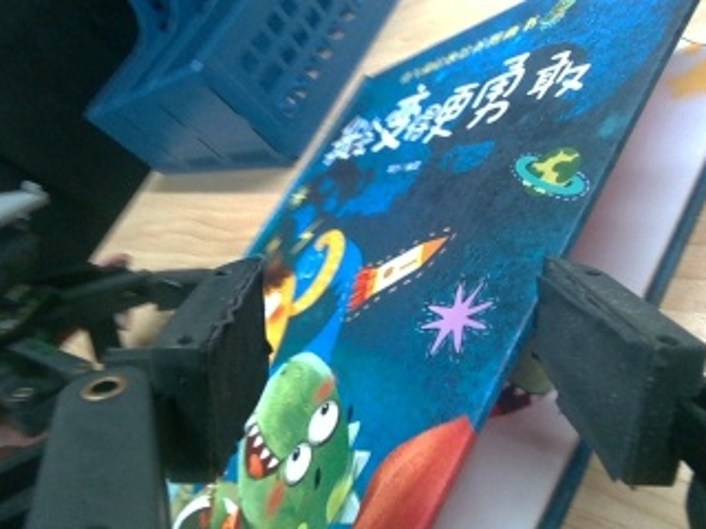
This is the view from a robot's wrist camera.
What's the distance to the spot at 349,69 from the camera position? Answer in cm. 35.5 centimeters from the camera.
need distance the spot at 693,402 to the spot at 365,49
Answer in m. I get 0.350 meters.
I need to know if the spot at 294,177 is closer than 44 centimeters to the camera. yes
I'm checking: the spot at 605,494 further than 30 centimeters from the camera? no
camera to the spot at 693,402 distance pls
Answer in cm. 6.5 centimeters or so.
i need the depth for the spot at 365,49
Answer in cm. The depth is 36.2 centimeters.
